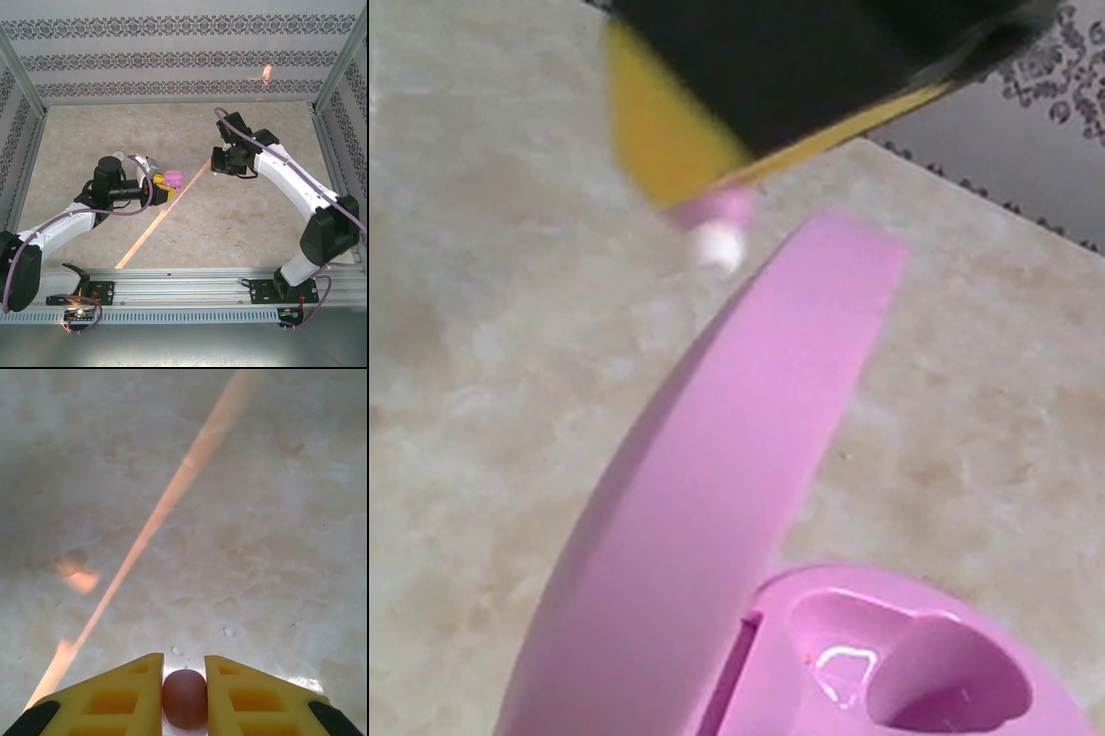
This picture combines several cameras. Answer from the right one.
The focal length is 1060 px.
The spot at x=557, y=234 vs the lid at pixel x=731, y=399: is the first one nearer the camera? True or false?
false
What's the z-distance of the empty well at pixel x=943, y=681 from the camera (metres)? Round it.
0.10 metres
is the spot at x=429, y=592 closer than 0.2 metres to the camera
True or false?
false
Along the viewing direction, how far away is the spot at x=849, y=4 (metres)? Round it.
0.17 metres
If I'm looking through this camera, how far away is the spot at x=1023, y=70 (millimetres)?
679 millimetres
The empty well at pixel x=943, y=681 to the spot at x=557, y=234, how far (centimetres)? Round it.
42 centimetres
